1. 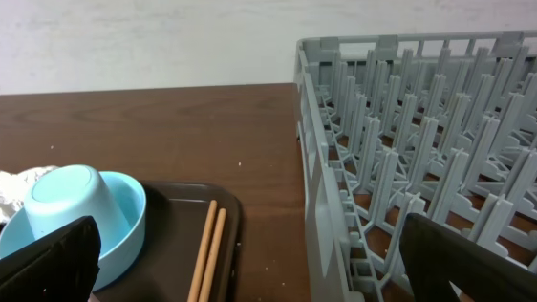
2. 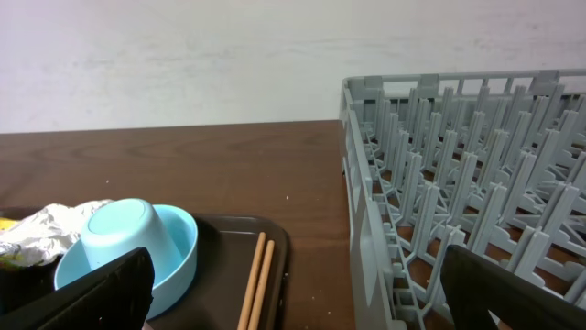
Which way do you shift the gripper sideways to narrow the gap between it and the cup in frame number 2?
Left.
